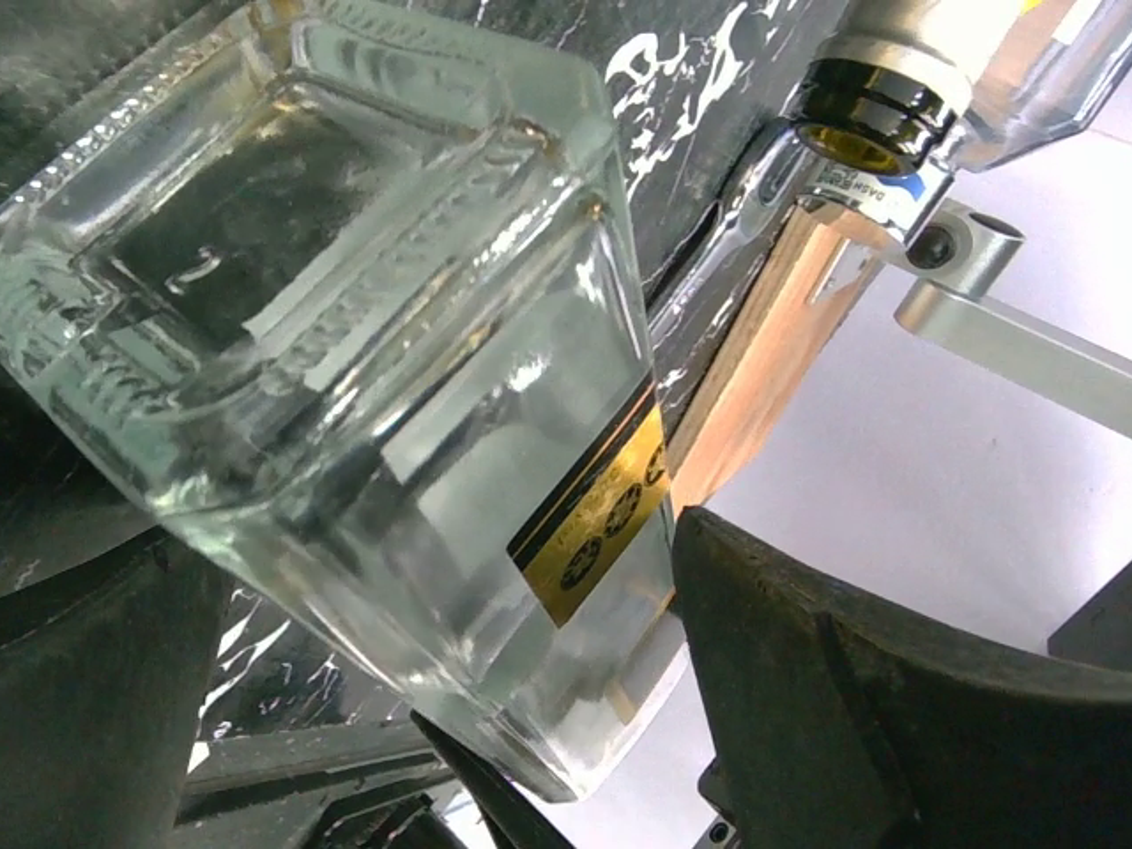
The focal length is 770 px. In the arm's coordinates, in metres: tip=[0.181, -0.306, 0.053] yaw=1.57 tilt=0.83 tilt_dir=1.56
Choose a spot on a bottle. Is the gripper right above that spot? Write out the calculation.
Bottle: at (301, 290)
Going straight down, the gripper lands at: (449, 522)
Error right in the picture ≈ -0.021 m
Error up in the picture ≈ 0.071 m
Picture right, in the arm's axes = (cos(yaw), sin(yaw)) = (cos(1.57), sin(1.57)) = (0.001, 1.000)
Picture up, in the arm's axes = (-sin(yaw), cos(yaw)) = (-1.000, 0.001)
Move = error right × picture right + error up × picture up = -0.021 × (0.001, 1.000) + 0.071 × (-1.000, 0.001) = (-0.071, -0.021) m
New position = tip + move = (0.181, -0.306) + (-0.071, -0.021) = (0.110, -0.327) m
Length of the move = √((-0.071)² + (-0.021)²) = 0.074 m
Lined up (within 0.02 m)? 0.074 ≥ 0.02, so no
